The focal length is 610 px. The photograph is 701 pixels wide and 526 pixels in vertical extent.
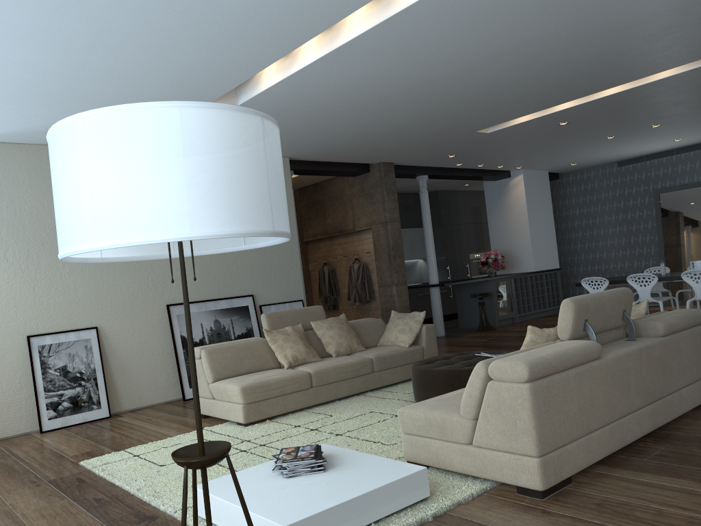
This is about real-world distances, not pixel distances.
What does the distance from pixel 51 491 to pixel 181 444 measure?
1.04m

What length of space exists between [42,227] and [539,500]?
18.5ft

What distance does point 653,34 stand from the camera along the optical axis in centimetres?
519

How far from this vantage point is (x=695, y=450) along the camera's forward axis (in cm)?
352

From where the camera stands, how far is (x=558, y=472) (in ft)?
10.2

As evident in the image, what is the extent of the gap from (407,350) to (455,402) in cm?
294

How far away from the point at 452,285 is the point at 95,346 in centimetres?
894

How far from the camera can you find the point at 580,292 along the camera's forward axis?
526 inches

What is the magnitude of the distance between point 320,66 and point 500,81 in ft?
6.61

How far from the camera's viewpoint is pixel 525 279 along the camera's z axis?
1214cm

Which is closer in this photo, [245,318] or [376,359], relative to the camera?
[376,359]

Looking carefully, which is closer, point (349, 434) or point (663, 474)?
point (663, 474)

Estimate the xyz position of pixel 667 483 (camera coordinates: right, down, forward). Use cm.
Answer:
(161, 112, 308)

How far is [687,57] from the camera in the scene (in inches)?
235

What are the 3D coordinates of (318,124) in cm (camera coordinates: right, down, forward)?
(-37, -158, 697)

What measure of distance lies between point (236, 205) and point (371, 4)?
3.24 metres

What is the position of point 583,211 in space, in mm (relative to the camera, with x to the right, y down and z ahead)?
(5059, -1107, 13175)

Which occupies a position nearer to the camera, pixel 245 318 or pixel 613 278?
pixel 245 318

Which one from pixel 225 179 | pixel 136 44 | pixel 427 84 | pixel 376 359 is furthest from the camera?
pixel 376 359

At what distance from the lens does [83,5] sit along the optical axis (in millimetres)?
3613

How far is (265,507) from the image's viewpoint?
286cm

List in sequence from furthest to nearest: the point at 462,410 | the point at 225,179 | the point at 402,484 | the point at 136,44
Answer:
the point at 136,44, the point at 462,410, the point at 402,484, the point at 225,179

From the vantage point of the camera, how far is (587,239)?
13.1 metres
